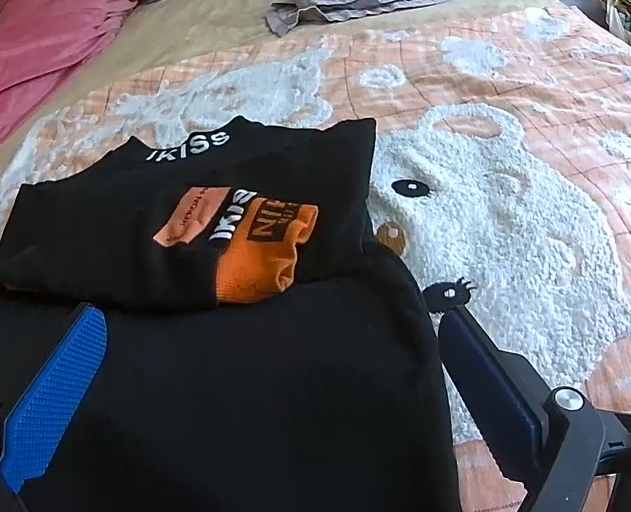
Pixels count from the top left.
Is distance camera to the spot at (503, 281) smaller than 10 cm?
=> No.
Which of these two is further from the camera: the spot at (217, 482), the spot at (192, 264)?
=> The spot at (192, 264).
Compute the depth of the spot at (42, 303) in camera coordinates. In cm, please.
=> Approx. 29.0 cm.
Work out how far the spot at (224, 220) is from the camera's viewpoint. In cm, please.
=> Approx. 30.9 cm.
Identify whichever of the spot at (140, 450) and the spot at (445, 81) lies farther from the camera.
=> The spot at (445, 81).
